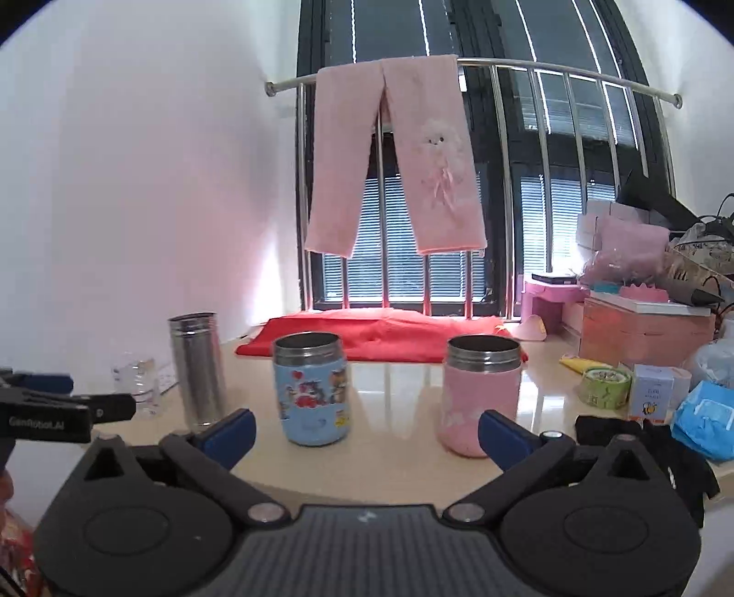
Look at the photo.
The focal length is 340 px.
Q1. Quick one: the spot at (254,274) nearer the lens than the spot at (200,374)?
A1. No

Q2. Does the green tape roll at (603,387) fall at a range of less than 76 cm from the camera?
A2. Yes

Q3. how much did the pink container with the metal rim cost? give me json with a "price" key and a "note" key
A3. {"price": null, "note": "can't tell the price from the photo"}

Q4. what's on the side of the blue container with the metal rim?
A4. it has colorful cartoon-style pictures printed on it.

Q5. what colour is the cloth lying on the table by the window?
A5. bright red

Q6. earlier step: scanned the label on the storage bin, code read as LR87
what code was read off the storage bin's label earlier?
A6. the code read off the bin's label was LR87.

